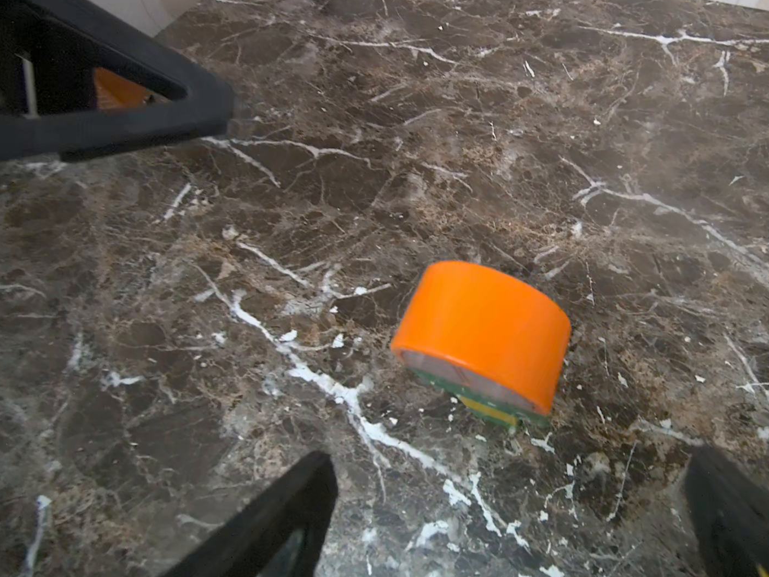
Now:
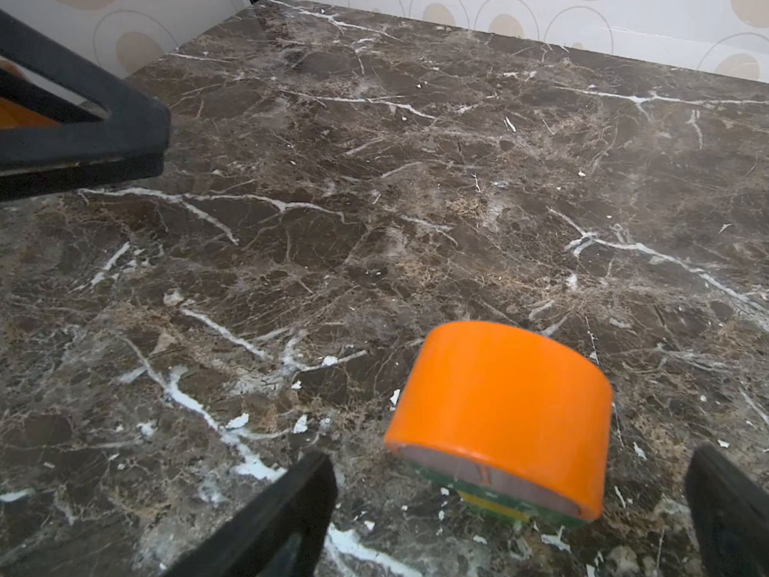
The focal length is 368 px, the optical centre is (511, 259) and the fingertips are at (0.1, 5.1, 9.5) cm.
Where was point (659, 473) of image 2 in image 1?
[637, 399]
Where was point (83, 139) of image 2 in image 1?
[173, 114]
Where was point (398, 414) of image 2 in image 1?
[400, 328]
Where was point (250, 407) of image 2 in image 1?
[297, 325]
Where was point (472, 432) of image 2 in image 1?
[454, 344]
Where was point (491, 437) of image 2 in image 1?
[466, 354]
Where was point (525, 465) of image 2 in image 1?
[489, 374]
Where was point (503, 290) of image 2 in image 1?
[512, 235]
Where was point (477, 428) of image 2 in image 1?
[456, 347]
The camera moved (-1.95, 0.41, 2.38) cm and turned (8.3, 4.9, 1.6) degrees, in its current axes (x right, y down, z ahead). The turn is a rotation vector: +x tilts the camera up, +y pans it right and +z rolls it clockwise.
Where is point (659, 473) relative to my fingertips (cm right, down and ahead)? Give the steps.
Match in image 1: (637, 399)
Lens distortion: small
With the camera's turn undone = (637, 399) rotated by (-8.3, -4.9, -1.6) degrees = (615, 456)
Parallax in x = 615 - 659 = -44 px
Pixels from centre = 615 - 511 = 104 px
Depth = (focal length × move right - pixels from centre × move ahead) / parallax = (368 × (-1.95) - 104 × 2.38) / (-44) = (-717.6 - 247.52) / (-44) = -965.12 / (-44) = 21.9 cm
Right of the camera ≈ 8.8 cm
Down from the camera ≈ 11.9 cm
Offset = (right, down, depth) - fingertips = (8.8, 11.9, 21.9) - (0.1, 5.1, 9.5) = (8.7, 6.8, 12.4) cm
If I closed now, would that point be between the fingertips? no
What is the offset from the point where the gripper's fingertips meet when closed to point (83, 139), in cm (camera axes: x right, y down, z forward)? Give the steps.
Match in image 1: (173, 114)
Lens distortion: small, but non-square pixels can throw off triangulation
Estimated depth ≈ 11.4 cm
Right of the camera ≈ -13.3 cm
Down from the camera ≈ -3.5 cm
Offset = (right, down, depth) - fingertips = (-13.3, -3.5, 11.4) - (0.1, 5.1, 9.5) = (-13.4, -8.6, 1.9) cm
If I closed now, would that point be between the fingertips? no
